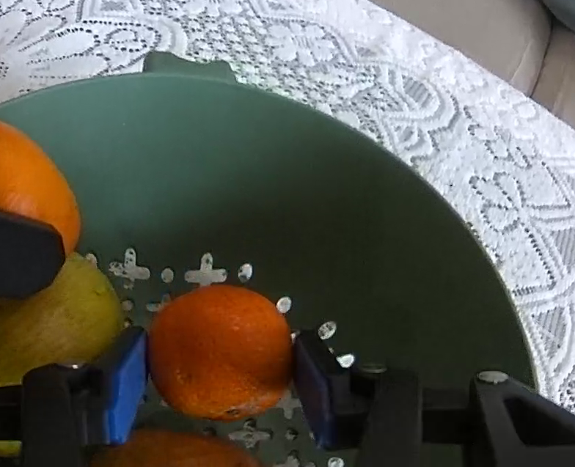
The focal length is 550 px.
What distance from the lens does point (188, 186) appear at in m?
0.203

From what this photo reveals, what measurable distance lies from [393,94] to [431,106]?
28 mm

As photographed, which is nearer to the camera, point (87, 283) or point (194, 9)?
point (87, 283)

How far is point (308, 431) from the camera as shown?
0.660 feet

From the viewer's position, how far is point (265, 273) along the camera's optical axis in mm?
224

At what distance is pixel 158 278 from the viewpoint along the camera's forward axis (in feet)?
0.724

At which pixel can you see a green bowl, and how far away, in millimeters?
[376,231], 188 millimeters

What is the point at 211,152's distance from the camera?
7.63 inches

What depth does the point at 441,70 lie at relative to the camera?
387 millimetres

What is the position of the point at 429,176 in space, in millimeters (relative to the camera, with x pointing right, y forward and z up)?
(82, 309, 32)

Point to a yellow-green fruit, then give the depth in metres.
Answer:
(26,333), 0.133 metres

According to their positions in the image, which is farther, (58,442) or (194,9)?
(194,9)

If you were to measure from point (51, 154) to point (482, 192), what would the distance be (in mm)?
244

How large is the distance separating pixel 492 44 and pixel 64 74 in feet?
1.276

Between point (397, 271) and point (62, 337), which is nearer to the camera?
point (62, 337)

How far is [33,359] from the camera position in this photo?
0.132m

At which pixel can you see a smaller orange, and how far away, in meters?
[219,347], 0.133 meters

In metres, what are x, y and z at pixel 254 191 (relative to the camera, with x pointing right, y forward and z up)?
(-0.012, 0.202, 0.015)

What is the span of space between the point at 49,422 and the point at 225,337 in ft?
0.211

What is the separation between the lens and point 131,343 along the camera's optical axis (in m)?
0.129
